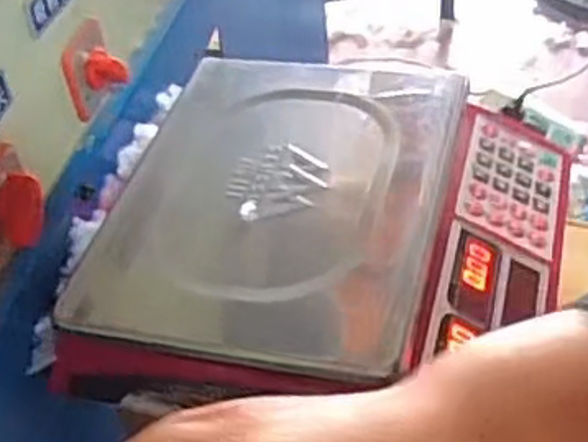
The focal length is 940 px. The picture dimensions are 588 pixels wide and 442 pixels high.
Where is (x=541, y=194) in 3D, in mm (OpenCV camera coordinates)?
(187, -20, 719)

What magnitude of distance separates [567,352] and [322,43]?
5.023ft

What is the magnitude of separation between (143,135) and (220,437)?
1.681ft

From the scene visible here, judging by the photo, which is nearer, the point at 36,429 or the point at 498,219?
the point at 498,219

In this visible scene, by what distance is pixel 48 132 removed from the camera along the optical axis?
66.4cm

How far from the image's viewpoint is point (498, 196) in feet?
2.30

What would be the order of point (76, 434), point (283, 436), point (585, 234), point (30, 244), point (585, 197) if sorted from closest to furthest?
point (283, 436), point (30, 244), point (585, 234), point (76, 434), point (585, 197)

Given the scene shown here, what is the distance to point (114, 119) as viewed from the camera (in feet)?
2.38

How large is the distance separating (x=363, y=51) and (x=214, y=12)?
11.70 inches

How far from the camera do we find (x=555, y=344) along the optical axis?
280mm

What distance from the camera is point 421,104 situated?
2.345 feet

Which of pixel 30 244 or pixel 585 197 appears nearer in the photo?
pixel 30 244

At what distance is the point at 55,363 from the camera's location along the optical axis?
62.5 centimetres

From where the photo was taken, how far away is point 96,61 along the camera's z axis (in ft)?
2.28

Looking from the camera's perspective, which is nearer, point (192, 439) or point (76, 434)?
point (192, 439)

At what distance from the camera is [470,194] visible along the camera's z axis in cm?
69.2

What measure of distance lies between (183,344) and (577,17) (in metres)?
1.34

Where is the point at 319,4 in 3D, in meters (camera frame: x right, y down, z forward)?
(0.046, -0.395, 1.696)

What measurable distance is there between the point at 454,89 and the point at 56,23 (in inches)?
11.95

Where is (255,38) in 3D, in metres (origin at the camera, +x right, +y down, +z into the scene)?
(-0.070, -0.329, 1.679)

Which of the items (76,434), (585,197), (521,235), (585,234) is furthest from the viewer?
(585,197)

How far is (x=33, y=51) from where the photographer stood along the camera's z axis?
0.64m

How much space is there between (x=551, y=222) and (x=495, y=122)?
3.73 inches
